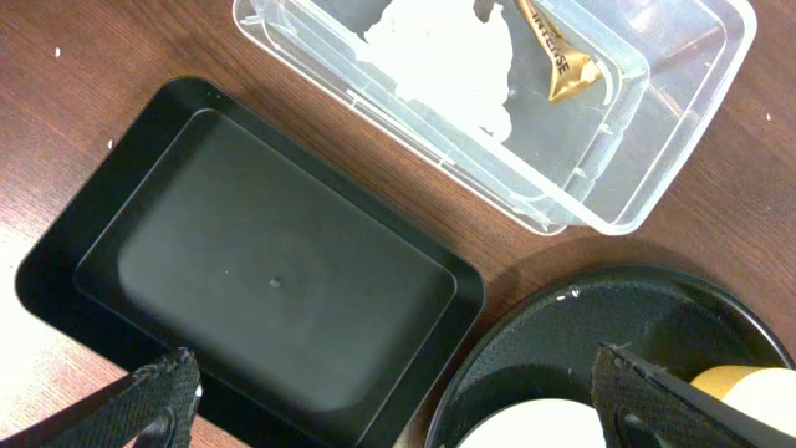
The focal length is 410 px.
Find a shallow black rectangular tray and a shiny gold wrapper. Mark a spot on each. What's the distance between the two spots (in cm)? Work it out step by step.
Shallow black rectangular tray: pixel (219, 250), depth ≈ 30.6 cm
Shiny gold wrapper: pixel (576, 70), depth ≈ 32.5 cm
Gap in the image plane ≈ 31.5 cm
Depth gap = 32.5 − 30.6 = 1.9 cm
Distance = √(gap in the image plane² + depth gap²) = √(31.5² + 1.9²) = 31.6 cm
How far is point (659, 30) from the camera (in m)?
0.317
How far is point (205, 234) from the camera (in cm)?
30.5
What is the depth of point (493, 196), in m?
0.341
